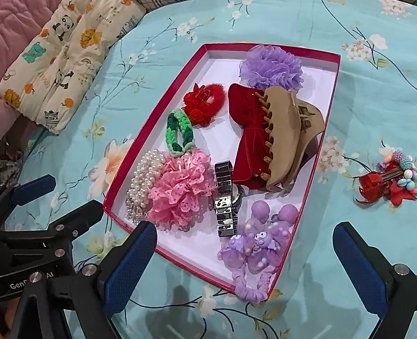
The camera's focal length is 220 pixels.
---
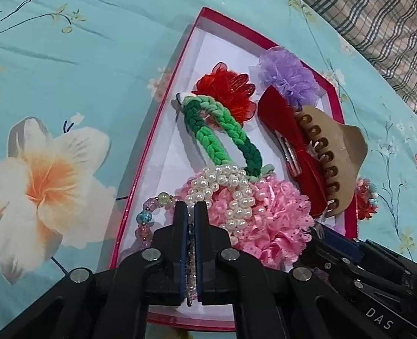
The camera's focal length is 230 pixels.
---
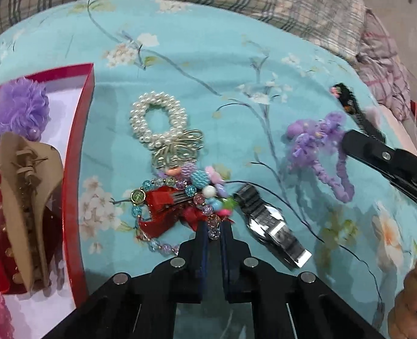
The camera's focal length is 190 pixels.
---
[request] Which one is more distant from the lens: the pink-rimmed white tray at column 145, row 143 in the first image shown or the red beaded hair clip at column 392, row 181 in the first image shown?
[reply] the pink-rimmed white tray
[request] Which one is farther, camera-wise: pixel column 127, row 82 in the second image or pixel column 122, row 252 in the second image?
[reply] pixel column 127, row 82 in the second image
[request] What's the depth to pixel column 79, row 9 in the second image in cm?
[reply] 17.2 cm
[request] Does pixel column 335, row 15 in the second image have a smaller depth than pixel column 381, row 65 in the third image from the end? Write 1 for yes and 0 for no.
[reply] 0
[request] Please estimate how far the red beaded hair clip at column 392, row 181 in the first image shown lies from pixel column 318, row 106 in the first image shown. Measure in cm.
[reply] 12.0 cm
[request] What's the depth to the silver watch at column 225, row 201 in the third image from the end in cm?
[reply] 20.3 cm
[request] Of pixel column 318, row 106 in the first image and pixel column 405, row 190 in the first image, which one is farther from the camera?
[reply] pixel column 318, row 106 in the first image
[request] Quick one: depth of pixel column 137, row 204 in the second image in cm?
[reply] 14.0 cm
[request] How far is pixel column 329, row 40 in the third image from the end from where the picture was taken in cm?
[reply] 24.8 cm
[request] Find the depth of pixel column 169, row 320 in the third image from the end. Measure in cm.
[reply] 17.6 cm
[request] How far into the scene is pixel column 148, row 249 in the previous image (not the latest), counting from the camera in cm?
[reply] 8.2 cm
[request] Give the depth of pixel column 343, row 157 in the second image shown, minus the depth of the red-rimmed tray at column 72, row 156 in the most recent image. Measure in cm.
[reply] 9.9 cm
